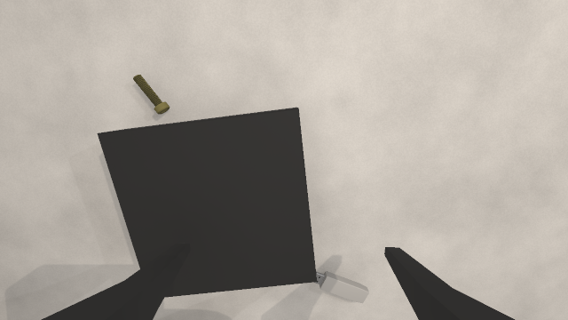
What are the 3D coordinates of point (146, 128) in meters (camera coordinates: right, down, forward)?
(-0.069, -0.016, 0.114)

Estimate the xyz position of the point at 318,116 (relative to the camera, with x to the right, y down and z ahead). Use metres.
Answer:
(0.020, -0.026, 0.136)

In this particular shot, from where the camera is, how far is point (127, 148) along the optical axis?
117mm

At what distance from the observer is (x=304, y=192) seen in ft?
0.400

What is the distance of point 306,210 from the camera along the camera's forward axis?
12.4 cm

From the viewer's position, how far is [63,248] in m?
0.157

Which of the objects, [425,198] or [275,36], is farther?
[425,198]

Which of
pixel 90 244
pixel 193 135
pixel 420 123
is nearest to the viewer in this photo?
pixel 193 135

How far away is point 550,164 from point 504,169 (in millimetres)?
28

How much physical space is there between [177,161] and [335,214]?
10.2cm

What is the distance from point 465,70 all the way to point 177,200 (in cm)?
17.7

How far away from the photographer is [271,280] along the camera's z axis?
0.444 feet

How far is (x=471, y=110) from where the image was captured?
0.442ft

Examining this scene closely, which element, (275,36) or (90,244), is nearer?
(275,36)

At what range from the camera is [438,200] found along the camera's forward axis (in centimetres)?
14.8

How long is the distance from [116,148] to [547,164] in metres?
0.252

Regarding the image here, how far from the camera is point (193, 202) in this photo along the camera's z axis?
0.124 meters
